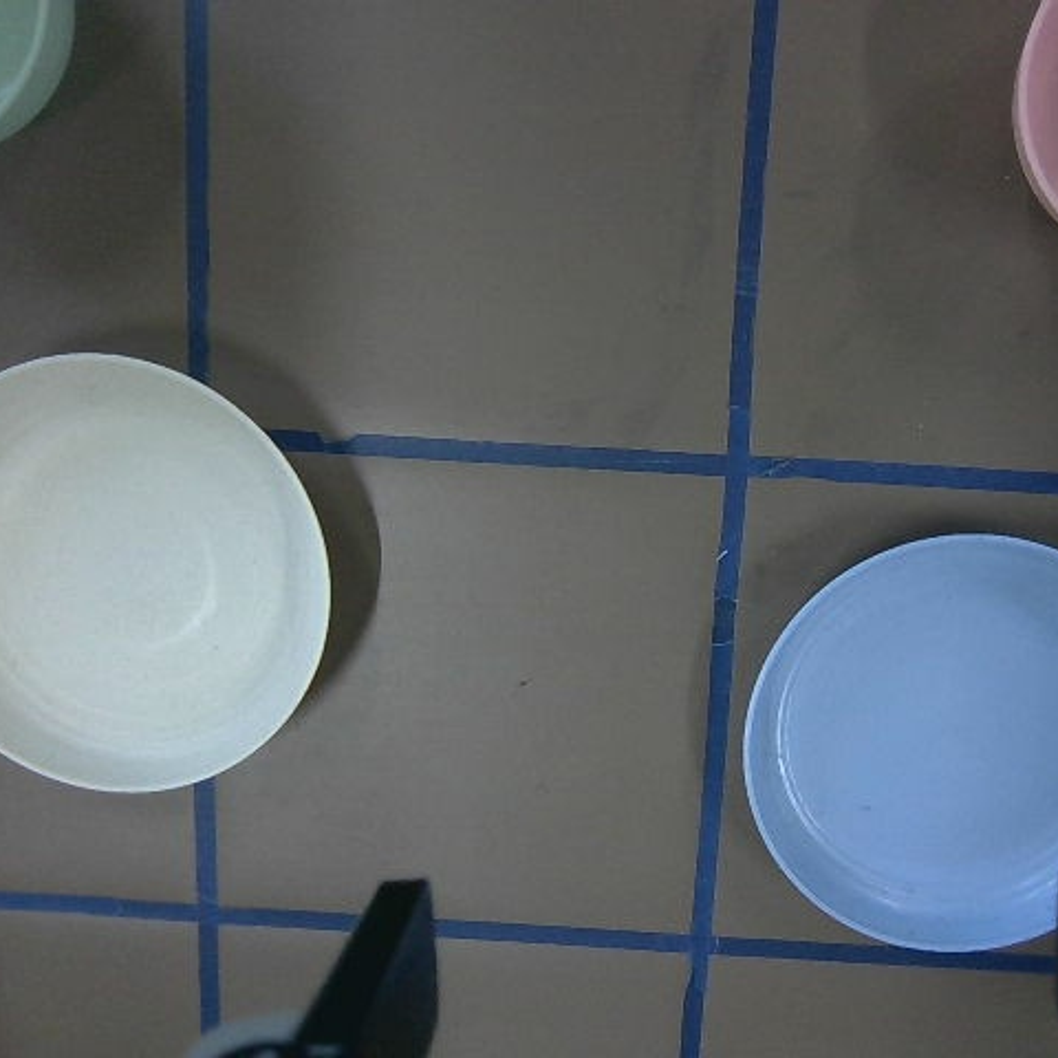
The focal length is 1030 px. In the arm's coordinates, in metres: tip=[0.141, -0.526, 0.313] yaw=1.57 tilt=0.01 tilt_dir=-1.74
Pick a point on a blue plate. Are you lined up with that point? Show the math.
Blue plate: at (964, 717)
Spot straight below the gripper: (701, 577)
Gap right in the picture ≈ 0.124 m
Gap up in the picture ≈ -0.070 m
Picture right, in the arm's axes = (cos(yaw), sin(yaw)) = (cos(1.57), sin(1.57)) = (0.001, 1.000)
Picture up, in the arm's axes = (-sin(yaw), cos(yaw)) = (-1.000, 0.001)
Move = gap right × picture right + gap up × picture up = 0.124 × (0.001, 1.000) + (-0.070) × (-1.000, 0.001) = (0.070, 0.124) m
Target = tip + move = (0.141, -0.526) + (0.070, 0.124) = (0.211, -0.402) m
Distance to move = √(0.070² + 0.124²) = 0.142 m
Lined up (within 0.02 m)? 0.142 ≥ 0.02, so no
